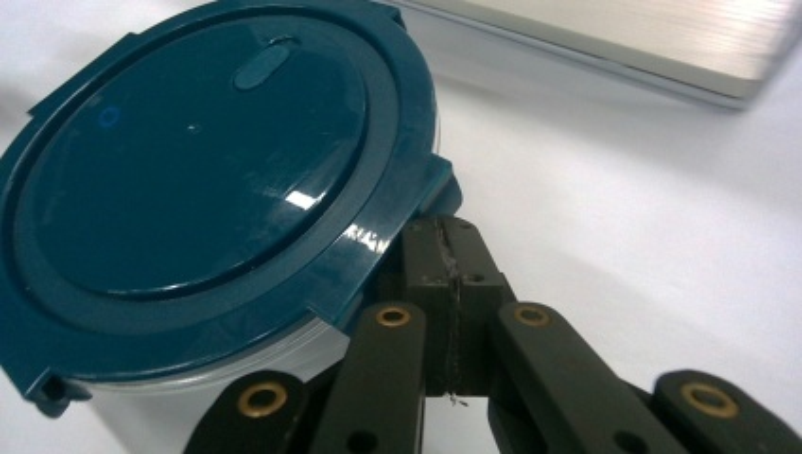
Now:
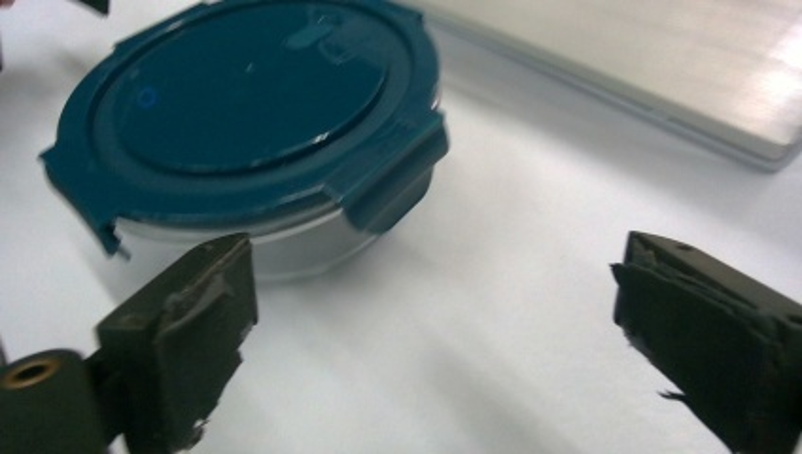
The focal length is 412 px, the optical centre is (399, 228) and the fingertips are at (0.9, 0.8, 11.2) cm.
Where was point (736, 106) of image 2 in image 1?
[695, 42]
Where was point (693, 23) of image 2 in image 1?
out of view
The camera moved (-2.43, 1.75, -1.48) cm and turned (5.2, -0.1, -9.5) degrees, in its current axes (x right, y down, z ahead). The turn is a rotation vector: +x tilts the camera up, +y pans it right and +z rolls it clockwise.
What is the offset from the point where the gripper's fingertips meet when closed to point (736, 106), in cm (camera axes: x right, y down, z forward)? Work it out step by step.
Same point in image 1: (695, 42)
Lens distortion: small
Without the rotation = (695, 42) rotated by (-5.2, 0.1, 9.5) degrees = (710, 134)
Disparity in y = 134 - 106 = 28 px
Pixels from centre = 134 - 228 = -94 px
Depth = (focal length * move down - pixels from centre * move ahead) / disparity = (412 * 1.75 - (-94) * (-1.48)) / 28 = (721 - 139.12) / 28 = 581.88 / 28 = 20.8 cm
Right of the camera ~ 17.2 cm
Down from the camera ~ -6.2 cm
Offset = (right, down, depth) - fingertips = (17.2, -6.2, 20.8) - (0.9, 0.8, 11.2) = (16.3, -7.0, 9.6) cm
Is that point where the fingertips would close? no
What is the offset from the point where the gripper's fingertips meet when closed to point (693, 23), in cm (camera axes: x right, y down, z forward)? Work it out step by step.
Same point in image 1: out of view, so can't triangulate
Depth by eye ~ 25.2 cm
Right of the camera ~ 18.2 cm
Down from the camera ~ -12.7 cm
Offset = (right, down, depth) - fingertips = (18.2, -12.7, 25.2) - (0.9, 0.8, 11.2) = (17.3, -13.5, 14.0) cm
Is that point where the fingertips would close? no
